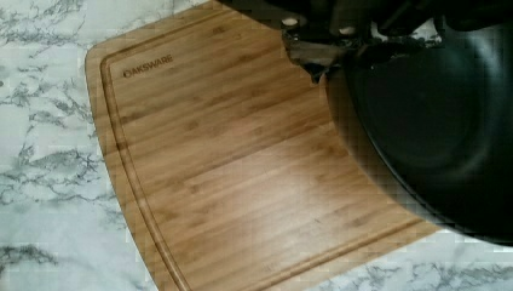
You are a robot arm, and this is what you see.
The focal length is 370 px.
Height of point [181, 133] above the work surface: 19 mm
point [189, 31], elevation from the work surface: 19 mm
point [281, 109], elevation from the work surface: 19 mm
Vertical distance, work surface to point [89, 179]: 0 mm
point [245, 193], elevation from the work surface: 19 mm
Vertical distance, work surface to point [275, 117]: 19 mm
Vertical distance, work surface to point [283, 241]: 19 mm
